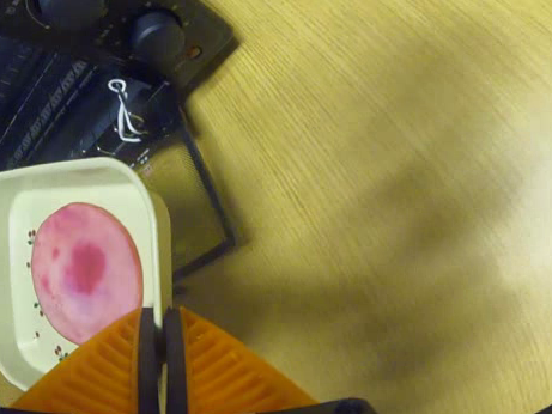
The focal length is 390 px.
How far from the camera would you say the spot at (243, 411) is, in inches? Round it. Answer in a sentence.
The estimated depth of the spot at (243, 411) from the camera is 3 inches.
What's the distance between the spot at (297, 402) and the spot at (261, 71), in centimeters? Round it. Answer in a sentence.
The estimated distance from the spot at (261, 71) to the spot at (297, 402) is 25 centimeters.
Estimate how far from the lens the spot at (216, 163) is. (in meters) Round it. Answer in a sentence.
From the viewpoint of this photo, the spot at (216, 163) is 0.30 meters away.
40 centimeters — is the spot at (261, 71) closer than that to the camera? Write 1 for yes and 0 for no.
1
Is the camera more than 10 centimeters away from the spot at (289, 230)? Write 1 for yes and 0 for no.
1
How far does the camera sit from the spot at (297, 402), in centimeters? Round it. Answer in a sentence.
Along the camera's viewing axis, the spot at (297, 402) is 9 centimeters out.
